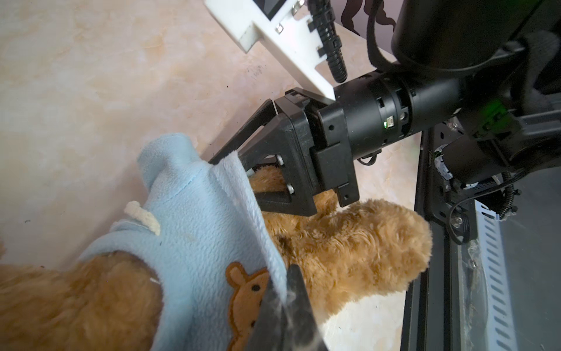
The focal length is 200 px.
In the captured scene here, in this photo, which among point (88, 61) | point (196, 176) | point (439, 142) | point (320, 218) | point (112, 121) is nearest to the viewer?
point (196, 176)

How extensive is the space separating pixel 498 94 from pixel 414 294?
19.8 cm

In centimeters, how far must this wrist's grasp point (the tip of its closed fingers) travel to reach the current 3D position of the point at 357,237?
6.0

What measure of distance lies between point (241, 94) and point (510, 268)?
426mm

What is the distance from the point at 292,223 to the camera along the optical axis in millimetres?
151

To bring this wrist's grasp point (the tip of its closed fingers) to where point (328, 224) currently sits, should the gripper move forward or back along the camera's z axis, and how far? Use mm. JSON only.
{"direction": "forward", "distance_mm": 47}

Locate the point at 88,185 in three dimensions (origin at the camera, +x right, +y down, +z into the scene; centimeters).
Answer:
(-19.0, 1.7, 19.0)

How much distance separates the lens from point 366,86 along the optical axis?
139mm

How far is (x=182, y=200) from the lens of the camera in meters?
0.123

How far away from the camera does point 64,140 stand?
8.00 inches

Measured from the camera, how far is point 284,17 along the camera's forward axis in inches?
4.48

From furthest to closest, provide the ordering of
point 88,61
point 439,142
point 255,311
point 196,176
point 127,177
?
1. point 439,142
2. point 88,61
3. point 127,177
4. point 196,176
5. point 255,311

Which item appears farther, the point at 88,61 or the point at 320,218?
the point at 88,61

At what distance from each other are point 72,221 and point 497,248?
0.495 meters

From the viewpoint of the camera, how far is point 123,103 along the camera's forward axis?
237 millimetres

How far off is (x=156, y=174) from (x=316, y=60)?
0.439 feet

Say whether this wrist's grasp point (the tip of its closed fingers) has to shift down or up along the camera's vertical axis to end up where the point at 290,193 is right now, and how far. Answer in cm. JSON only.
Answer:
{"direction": "up", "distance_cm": 3.4}

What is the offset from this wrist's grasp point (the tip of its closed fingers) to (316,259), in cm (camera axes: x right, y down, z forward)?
(2.2, 0.5, 3.3)

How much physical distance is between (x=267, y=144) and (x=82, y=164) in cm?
21.0

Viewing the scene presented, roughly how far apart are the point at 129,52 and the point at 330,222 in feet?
1.115

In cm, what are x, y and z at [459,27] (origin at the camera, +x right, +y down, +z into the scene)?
(8.6, -6.4, 9.5)

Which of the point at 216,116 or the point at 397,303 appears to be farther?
the point at 216,116

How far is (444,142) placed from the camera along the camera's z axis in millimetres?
330

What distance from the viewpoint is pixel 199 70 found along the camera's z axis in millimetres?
290

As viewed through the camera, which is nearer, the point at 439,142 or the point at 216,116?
the point at 216,116

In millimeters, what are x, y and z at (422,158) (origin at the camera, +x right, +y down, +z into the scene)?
(225, -12, 318)

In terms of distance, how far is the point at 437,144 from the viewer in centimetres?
32.3
